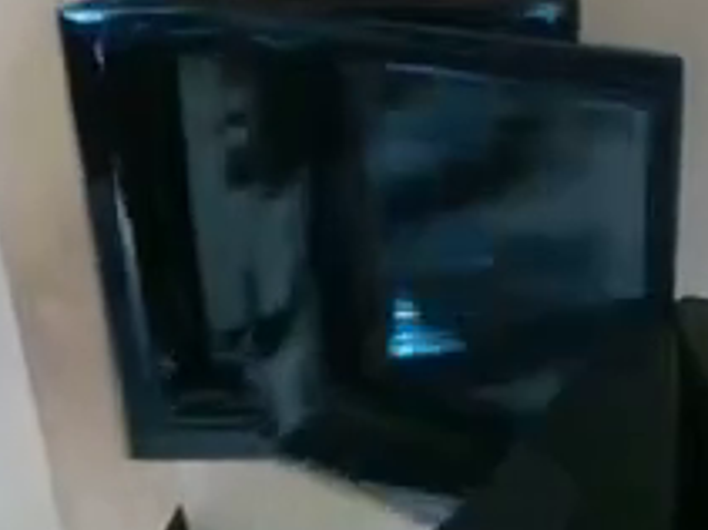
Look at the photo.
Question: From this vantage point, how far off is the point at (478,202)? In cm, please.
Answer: 11.6 centimetres

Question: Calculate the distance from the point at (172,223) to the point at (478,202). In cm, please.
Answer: 3.5 centimetres

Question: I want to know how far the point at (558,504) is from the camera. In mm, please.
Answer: 66 millimetres

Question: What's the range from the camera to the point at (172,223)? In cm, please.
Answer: 12.8 centimetres

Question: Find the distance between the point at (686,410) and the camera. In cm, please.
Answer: 8.4 centimetres

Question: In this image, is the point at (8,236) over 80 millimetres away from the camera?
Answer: yes

